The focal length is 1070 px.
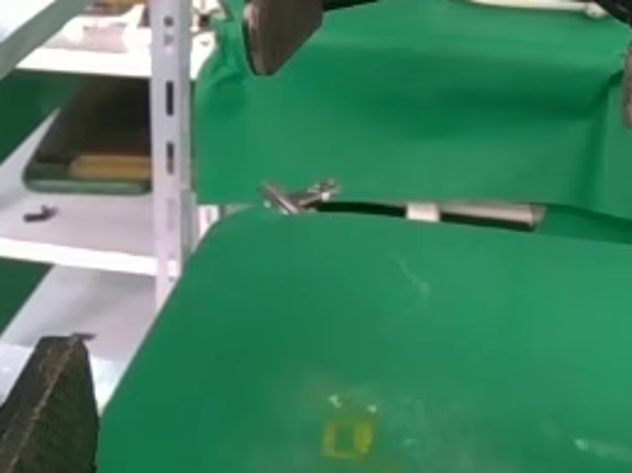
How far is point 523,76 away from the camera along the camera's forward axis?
4.532 feet

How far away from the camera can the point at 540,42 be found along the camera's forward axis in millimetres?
1382

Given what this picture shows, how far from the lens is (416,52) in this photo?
1.385 metres

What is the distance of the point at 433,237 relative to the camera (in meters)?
0.899

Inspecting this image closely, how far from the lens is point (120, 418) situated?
0.698m

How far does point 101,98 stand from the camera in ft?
7.145

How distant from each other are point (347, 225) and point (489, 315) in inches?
6.57

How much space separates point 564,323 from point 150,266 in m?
1.087

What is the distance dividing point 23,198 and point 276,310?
122.0cm

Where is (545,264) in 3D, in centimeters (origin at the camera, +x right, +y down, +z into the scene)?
(18.9, 2.4, 86.7)

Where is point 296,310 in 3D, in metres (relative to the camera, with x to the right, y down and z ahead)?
(-0.014, 0.057, 0.806)

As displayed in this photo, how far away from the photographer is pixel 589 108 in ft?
4.507

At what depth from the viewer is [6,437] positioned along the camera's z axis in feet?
0.420

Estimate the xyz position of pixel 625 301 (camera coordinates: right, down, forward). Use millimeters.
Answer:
(243, 51, 822)

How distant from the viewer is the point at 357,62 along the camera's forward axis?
1.403 m
